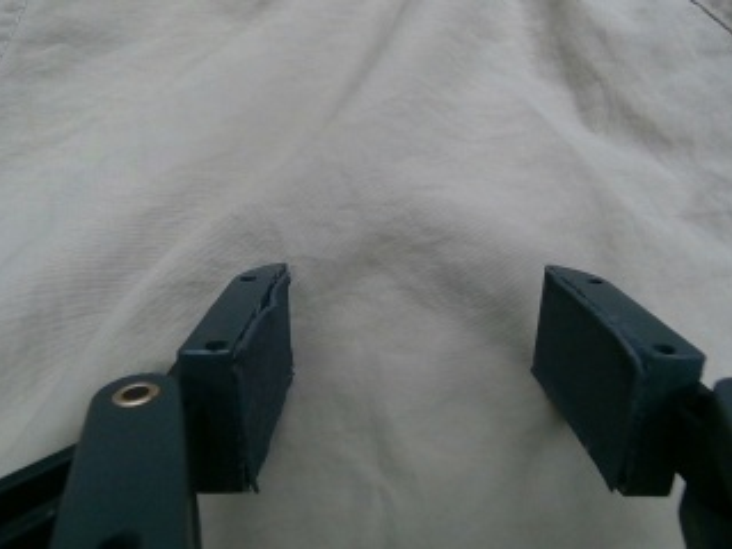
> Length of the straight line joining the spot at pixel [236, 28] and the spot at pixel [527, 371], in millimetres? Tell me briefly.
distance from the spot at pixel [236, 28] to the spot at pixel [527, 371] is roughly 161mm
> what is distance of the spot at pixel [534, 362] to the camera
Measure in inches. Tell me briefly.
The spot at pixel [534, 362] appears at a camera distance of 4.2in.
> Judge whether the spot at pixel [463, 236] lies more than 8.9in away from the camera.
No
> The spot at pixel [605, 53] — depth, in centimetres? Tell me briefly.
In camera coordinates, the spot at pixel [605, 53] has a depth of 17.7cm.
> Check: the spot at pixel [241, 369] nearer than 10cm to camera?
Yes
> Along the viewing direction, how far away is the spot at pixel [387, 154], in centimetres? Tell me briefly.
The distance from the camera to the spot at pixel [387, 154] is 15.4cm.
